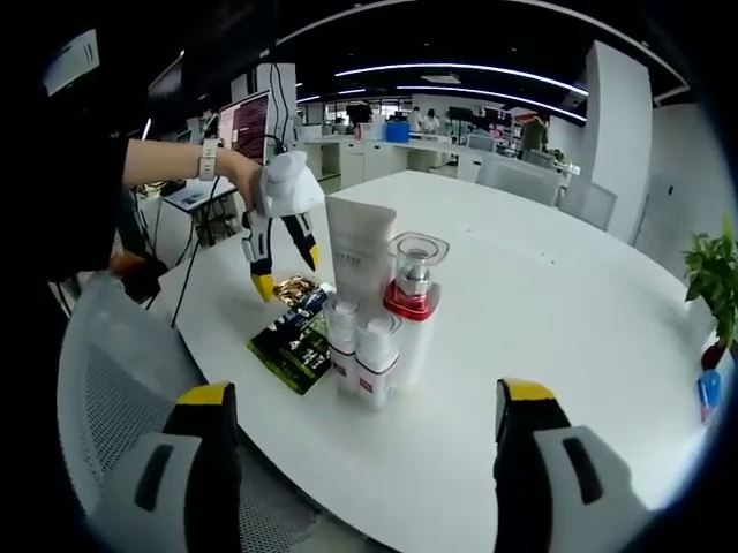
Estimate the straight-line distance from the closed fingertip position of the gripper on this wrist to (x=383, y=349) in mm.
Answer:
36

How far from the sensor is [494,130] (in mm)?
3192

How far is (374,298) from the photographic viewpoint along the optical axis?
0.597 ft

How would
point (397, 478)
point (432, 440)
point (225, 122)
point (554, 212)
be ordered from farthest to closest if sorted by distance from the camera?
point (554, 212) > point (225, 122) > point (432, 440) > point (397, 478)

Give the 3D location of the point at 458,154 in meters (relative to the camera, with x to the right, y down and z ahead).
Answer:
(0.892, -1.198, 2.056)

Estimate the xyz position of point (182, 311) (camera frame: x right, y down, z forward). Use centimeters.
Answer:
(-31.9, 6.0, 32.9)

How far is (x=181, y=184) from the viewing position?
58.9 centimetres

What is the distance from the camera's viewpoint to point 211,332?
0.977ft

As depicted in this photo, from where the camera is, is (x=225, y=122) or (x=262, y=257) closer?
(x=262, y=257)

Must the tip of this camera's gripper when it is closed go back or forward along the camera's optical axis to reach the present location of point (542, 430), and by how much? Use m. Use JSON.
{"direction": "back", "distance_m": 0.071}

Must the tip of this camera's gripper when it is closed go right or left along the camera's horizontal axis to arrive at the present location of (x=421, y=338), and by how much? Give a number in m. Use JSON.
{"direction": "right", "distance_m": 0.030}

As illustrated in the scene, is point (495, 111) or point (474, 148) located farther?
point (495, 111)

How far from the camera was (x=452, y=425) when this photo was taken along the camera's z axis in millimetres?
200

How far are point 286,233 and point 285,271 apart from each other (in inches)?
6.51

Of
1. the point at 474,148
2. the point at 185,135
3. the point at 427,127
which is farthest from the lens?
the point at 427,127

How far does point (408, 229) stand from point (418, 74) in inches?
217.96

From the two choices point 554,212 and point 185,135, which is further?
point 185,135

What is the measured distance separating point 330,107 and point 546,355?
5.98 metres

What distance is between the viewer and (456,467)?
16.3 centimetres

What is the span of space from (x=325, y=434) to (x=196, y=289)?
35.7cm

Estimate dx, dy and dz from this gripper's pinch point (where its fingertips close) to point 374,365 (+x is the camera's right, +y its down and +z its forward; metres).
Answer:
(-0.006, 0.010, 0.044)

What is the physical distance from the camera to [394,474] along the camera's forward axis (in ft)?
0.54

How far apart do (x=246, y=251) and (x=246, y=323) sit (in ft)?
0.35

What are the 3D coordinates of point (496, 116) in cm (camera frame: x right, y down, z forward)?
(228.9, -284.2, 317.6)

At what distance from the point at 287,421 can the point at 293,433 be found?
16mm

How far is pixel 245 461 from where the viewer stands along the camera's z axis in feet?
0.55

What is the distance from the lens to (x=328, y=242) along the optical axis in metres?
0.51
